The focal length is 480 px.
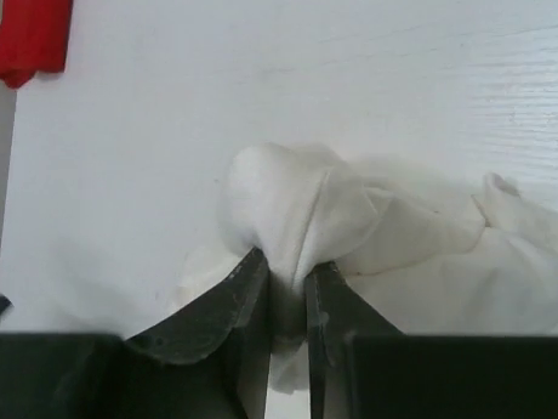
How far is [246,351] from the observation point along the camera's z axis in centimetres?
8.4

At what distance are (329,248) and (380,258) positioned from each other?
0.159ft

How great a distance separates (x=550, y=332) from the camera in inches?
7.22

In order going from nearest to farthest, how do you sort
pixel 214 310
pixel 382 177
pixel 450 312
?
pixel 214 310
pixel 450 312
pixel 382 177

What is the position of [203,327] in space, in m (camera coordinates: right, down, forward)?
(-0.013, 0.020, 0.084)

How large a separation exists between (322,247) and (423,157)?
14.2 cm

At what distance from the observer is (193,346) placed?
73 mm

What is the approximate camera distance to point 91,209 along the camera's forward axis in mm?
536

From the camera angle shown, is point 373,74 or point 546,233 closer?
point 546,233

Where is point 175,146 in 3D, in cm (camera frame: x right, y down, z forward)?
(-9.0, -5.5, 42.1)

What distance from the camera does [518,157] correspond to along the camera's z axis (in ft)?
0.685

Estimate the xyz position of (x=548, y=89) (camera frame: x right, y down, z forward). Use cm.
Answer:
(12.0, -5.3, 20.1)

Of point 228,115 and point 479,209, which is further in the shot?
point 228,115

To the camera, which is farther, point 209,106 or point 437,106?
point 209,106

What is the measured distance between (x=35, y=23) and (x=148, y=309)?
16.59 inches

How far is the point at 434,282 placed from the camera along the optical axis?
0.596ft

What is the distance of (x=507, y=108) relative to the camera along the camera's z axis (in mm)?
214

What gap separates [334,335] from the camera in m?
0.078

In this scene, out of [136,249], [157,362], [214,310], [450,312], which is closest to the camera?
[157,362]

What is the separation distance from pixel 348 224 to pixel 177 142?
0.312 m

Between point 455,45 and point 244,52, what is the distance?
6.88 inches

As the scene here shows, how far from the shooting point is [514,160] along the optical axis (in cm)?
21.0
